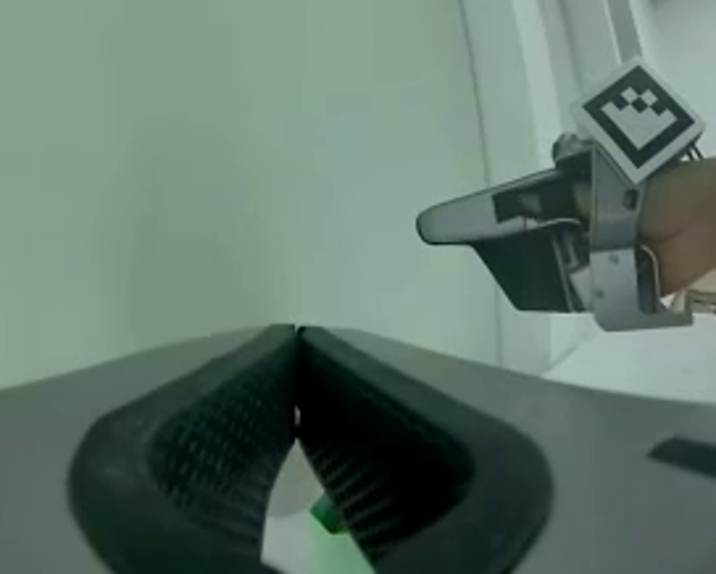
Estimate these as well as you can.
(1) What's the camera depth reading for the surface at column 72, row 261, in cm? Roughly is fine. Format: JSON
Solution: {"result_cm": 47}
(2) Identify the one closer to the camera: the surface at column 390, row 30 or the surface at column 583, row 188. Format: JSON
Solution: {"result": "surface at column 583, row 188"}
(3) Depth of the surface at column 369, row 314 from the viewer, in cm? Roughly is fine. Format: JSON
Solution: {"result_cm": 87}
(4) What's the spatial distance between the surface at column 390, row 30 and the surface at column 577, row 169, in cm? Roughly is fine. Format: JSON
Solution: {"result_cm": 77}
